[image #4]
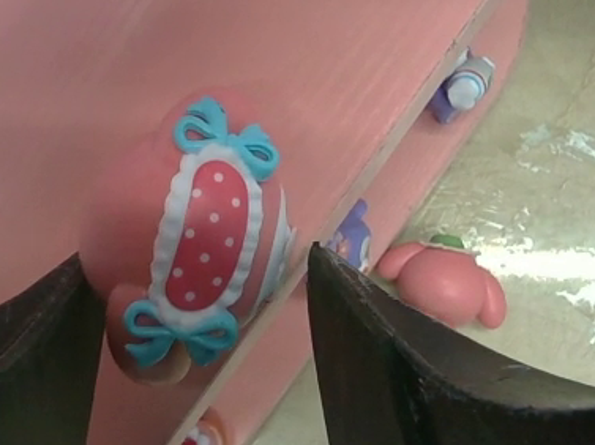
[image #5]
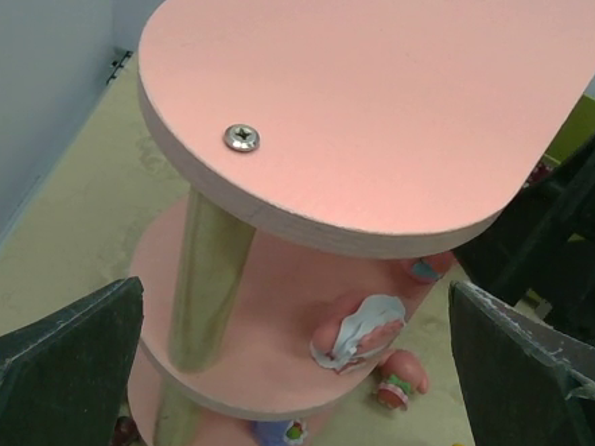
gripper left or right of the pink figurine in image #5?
left
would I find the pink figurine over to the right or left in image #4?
right
